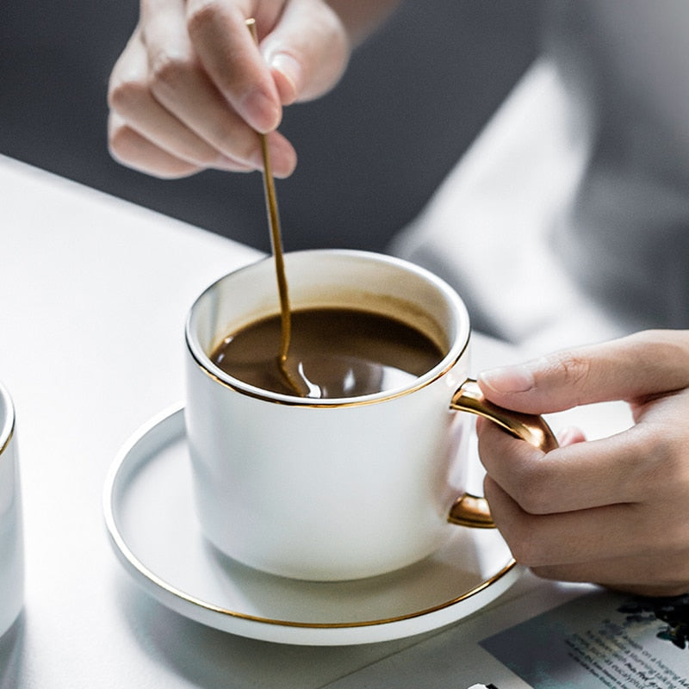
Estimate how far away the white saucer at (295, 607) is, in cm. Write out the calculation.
Edge pixels: (114, 463), (484, 607)
Real size ≈ 12.4 cm
Apparent size = √((484 − 114)² + (607 − 463)²) = 397 px
Focal length ≈ 2050 px
Distance from the camera = focal length × real size / apparent size = 2050 × 12.4 / 397 = 64.0 cm
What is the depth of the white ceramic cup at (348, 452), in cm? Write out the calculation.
Edge pixels: (186, 436), (553, 436)
Real size ≈ 11.2 cm
Apparent size = 553 − 186 = 367 px
Distance from the camera = focal length × real size / apparent size = 2050 × 11.2 / 367 = 62.6 cm
